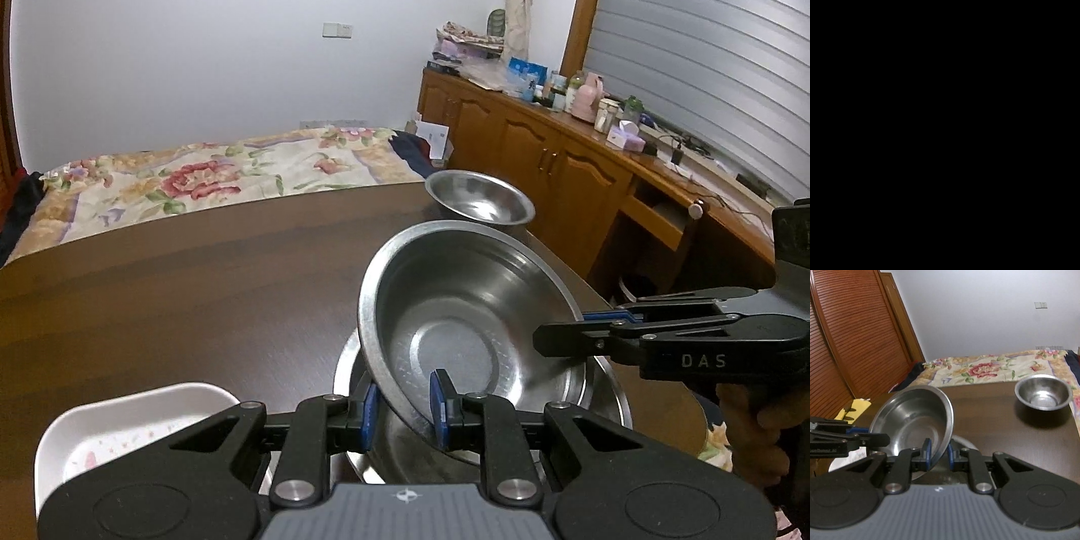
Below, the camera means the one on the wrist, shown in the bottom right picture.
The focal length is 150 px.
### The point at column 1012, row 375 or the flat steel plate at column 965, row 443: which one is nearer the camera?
flat steel plate at column 965, row 443

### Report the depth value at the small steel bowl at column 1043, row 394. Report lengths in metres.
0.303

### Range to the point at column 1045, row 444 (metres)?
0.212

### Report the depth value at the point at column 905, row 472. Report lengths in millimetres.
71

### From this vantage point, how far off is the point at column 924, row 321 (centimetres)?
211.0

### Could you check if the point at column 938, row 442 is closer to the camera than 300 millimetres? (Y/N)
Y.

